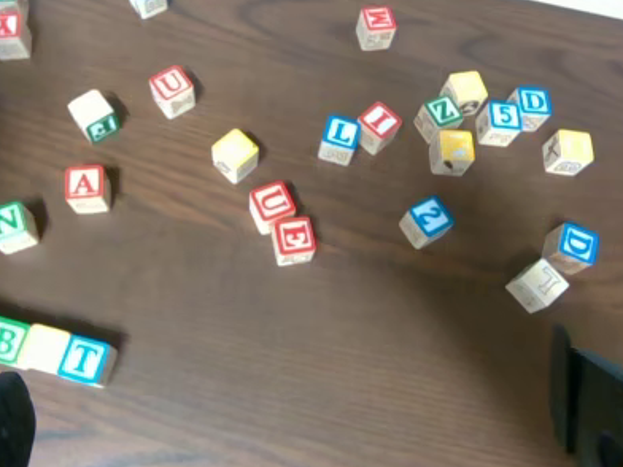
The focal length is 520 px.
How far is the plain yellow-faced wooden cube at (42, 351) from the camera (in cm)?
36.3
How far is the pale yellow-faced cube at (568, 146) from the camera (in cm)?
49.6
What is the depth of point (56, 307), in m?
0.416
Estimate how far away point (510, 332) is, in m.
0.434
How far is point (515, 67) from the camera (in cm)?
54.5
